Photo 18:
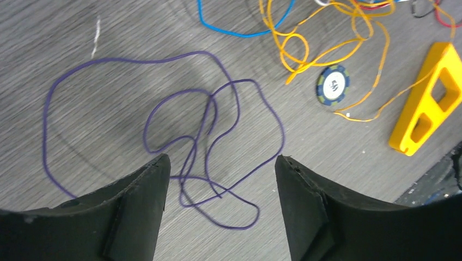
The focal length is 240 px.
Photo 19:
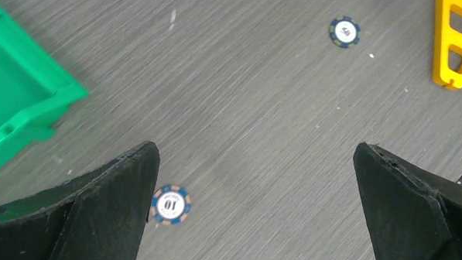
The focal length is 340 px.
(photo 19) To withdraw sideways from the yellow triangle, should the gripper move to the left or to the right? left
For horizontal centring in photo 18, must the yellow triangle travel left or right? left
